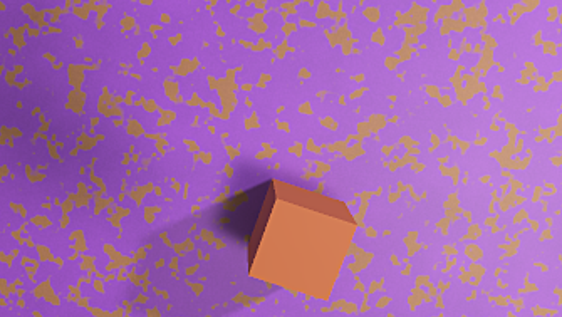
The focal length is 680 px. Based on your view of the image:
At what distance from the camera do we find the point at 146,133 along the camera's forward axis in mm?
226

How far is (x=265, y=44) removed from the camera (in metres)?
0.223

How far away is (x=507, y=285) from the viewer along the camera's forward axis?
246mm

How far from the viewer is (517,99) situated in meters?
0.232

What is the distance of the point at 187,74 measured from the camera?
0.732ft

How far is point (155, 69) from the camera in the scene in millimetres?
222

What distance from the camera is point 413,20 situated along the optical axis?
8.82 inches

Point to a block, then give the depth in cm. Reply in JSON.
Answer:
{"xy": [301, 240], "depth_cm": 21.0}
